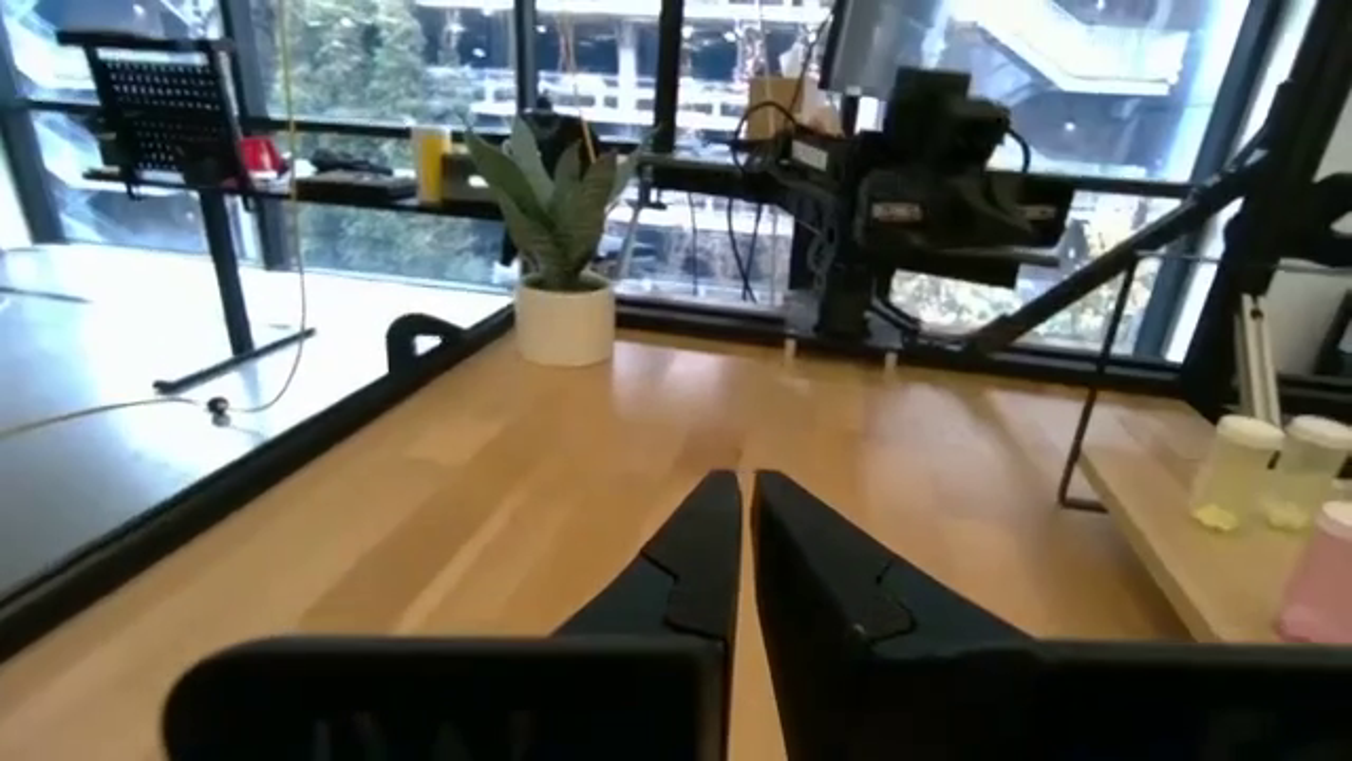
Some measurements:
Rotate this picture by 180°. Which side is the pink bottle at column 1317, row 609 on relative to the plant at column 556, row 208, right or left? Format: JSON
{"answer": "left"}
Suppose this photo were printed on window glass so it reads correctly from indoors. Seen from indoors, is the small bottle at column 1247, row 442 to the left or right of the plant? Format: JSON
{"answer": "right"}
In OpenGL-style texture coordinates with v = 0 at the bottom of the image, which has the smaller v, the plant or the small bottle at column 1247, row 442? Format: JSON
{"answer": "the small bottle"}
